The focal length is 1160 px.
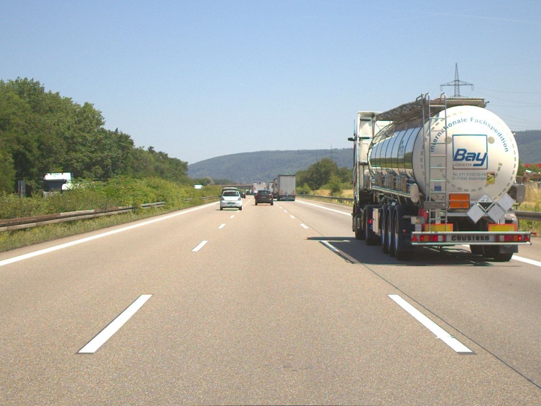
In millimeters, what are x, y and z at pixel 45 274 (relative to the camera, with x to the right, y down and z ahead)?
(-3969, 1245, 20438)

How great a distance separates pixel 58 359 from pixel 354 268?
12463mm

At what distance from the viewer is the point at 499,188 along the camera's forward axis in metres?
22.2

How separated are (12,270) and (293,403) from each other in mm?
14347

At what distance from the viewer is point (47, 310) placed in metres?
14.6

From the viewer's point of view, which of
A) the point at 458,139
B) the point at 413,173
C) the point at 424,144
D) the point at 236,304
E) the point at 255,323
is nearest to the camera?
the point at 255,323

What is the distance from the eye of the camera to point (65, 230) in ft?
117

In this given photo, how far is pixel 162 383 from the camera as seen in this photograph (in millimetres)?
9276

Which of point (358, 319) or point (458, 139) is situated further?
point (458, 139)

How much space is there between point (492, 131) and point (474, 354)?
471 inches

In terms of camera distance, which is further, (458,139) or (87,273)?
(458,139)

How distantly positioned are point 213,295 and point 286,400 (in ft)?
27.1

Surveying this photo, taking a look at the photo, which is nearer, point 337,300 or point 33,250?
point 337,300

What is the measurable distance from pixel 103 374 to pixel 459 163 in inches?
543

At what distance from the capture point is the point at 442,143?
22153 millimetres

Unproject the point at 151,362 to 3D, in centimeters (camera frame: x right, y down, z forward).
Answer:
(-106, 140, 1030)

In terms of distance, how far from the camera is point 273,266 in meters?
23.0

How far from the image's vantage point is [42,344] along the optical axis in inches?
449

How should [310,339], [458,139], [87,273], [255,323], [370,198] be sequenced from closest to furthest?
[310,339] < [255,323] < [87,273] < [458,139] < [370,198]

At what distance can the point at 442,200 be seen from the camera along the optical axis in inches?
929

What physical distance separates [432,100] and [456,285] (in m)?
6.00

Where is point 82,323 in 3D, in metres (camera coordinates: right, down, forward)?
(-2.16, 1.37, 13.29)

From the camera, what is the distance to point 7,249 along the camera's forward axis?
27451 mm
